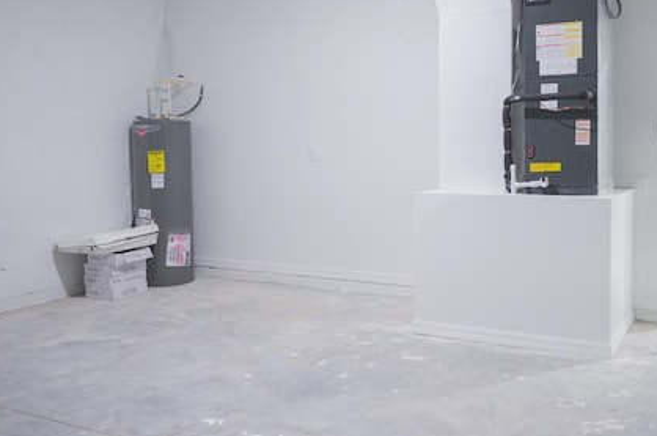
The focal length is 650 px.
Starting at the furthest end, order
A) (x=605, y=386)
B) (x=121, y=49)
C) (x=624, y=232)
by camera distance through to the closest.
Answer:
1. (x=121, y=49)
2. (x=624, y=232)
3. (x=605, y=386)

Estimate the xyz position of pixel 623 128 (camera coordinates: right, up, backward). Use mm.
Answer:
(1999, 604, -4178)

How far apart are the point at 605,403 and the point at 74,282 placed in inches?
172

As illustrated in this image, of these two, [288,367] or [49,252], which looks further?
[49,252]

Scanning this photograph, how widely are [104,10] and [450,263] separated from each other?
3878 millimetres

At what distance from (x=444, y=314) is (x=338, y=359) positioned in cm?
75

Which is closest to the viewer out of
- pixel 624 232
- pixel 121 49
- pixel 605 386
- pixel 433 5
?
pixel 605 386

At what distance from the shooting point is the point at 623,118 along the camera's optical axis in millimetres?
4174

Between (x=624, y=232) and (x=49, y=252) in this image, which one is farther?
(x=49, y=252)

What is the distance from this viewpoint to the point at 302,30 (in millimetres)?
5543

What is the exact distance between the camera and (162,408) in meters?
3.18

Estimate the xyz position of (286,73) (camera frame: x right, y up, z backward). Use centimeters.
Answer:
(-36, 127, -567)

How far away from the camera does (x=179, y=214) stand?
589 centimetres

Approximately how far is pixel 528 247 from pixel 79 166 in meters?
3.88

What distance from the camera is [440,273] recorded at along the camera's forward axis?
158 inches

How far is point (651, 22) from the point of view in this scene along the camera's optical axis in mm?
4031

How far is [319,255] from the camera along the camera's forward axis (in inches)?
221

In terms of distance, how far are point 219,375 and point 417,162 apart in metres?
2.35

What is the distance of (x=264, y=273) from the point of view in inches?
233

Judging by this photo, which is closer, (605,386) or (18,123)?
(605,386)

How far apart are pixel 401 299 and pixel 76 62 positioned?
3.36 metres

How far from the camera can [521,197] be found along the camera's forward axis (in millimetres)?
3691

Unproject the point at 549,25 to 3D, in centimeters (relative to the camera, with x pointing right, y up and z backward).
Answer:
(130, 113, -363)
